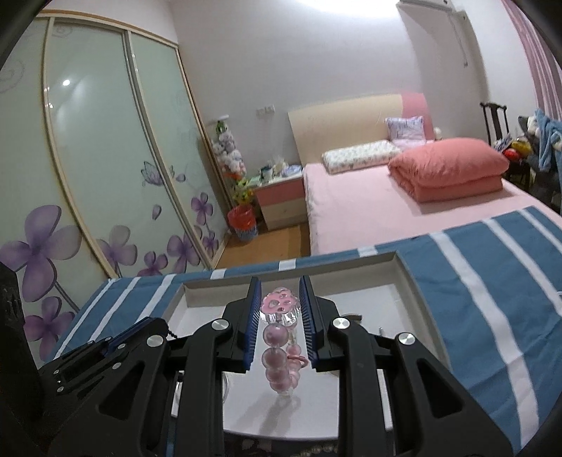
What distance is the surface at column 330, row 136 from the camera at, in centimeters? About 189.9 cm
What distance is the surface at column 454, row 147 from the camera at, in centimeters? About 85.3 cm
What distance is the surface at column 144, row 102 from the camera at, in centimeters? About 112.6 cm
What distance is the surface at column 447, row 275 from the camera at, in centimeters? About 22.0 cm
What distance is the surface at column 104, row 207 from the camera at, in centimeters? About 84.5 cm
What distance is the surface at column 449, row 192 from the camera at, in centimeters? About 86.1 cm
